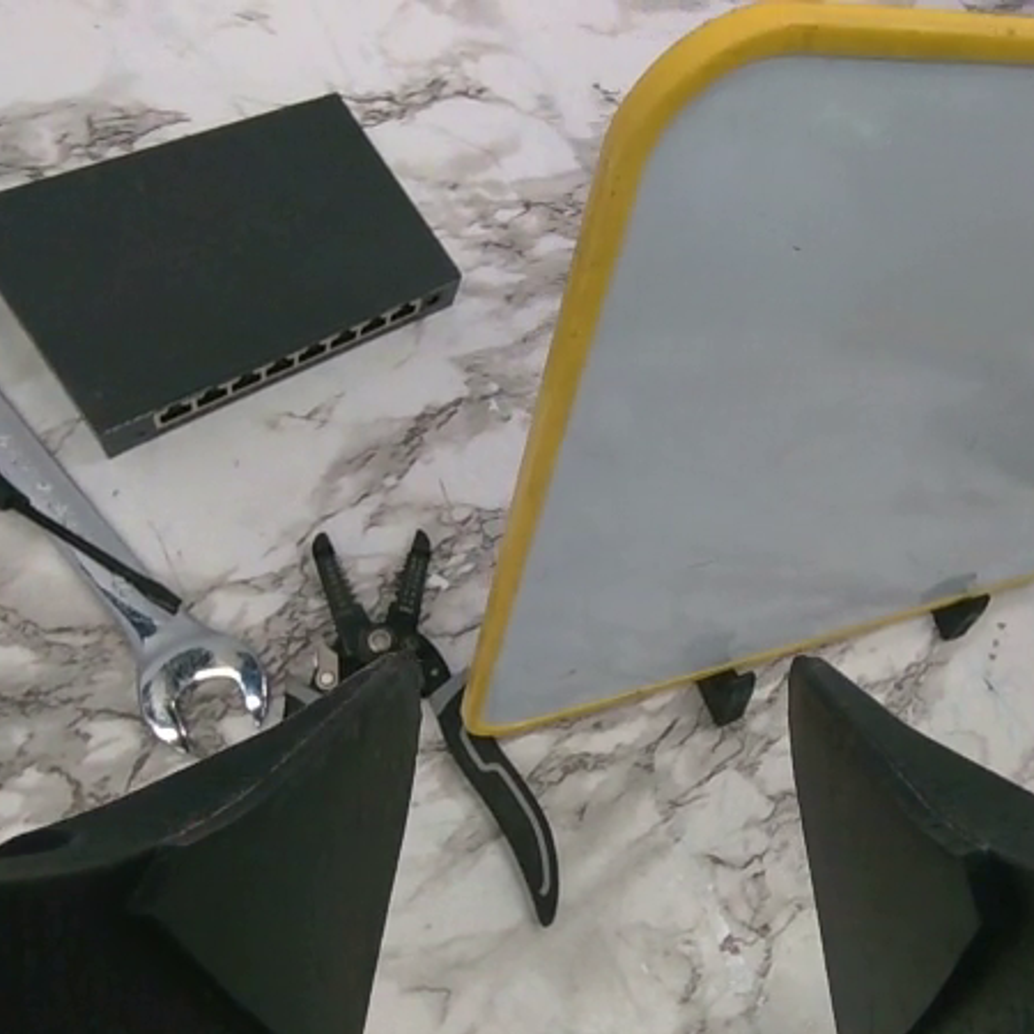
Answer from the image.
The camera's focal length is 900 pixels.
Quick check: width of the small black box located at (x=180, y=274)? Report lengths in cm. Reply in plain English.
About 10.5 cm.
Find the depth of the small black box located at (x=180, y=274). Report lengths in cm. Reply in plain English.
34.8 cm, roughly.
What's the end-to-end length of the small black box located at (x=180, y=274)? Report lengths in cm. Reply in plain English.
Somewhere around 15.6 cm.
